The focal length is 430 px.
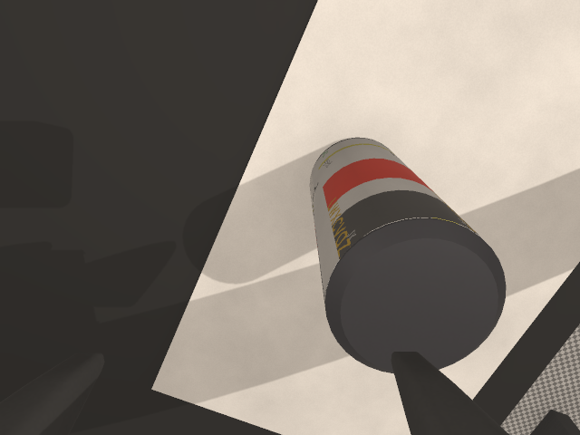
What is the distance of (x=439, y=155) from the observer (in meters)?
0.242

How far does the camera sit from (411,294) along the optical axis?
121mm

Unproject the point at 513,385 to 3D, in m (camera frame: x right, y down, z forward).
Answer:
(0.158, 0.119, 0.302)

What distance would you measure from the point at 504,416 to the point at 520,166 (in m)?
0.189

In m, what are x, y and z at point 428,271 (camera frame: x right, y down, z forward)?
(0.038, 0.015, 0.118)

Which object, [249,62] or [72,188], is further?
[72,188]

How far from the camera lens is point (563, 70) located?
225 millimetres

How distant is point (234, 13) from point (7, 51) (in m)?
0.122

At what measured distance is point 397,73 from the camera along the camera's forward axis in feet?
0.743

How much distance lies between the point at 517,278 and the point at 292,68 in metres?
0.190

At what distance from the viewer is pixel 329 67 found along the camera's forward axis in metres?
0.226

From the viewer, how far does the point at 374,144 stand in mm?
219

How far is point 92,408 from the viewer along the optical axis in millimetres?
312

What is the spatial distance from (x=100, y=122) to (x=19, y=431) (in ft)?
0.667

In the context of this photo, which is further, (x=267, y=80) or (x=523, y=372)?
(x=523, y=372)

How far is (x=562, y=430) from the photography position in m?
1.277

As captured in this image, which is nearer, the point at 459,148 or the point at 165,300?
the point at 459,148
